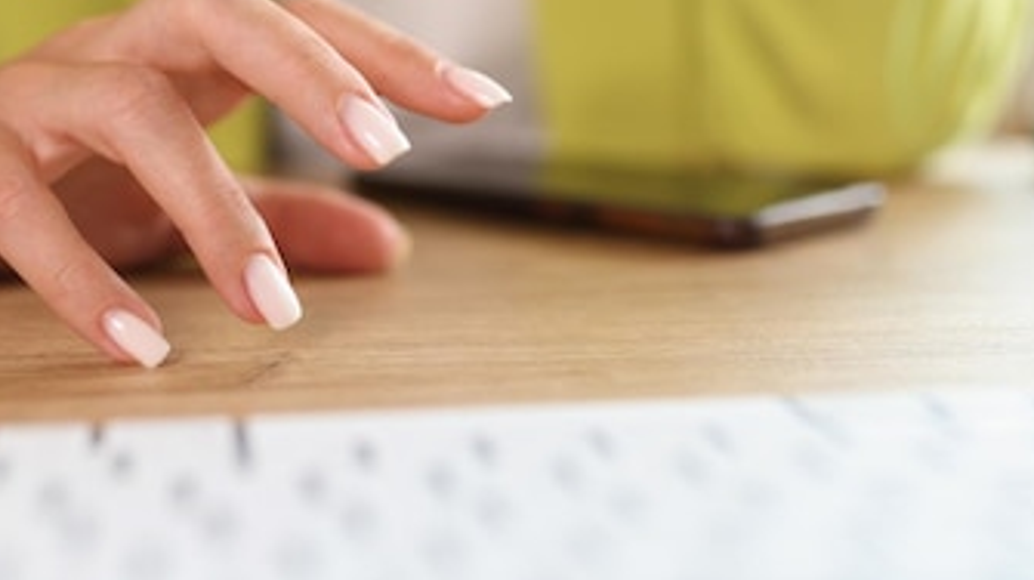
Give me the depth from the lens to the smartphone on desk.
578 millimetres.

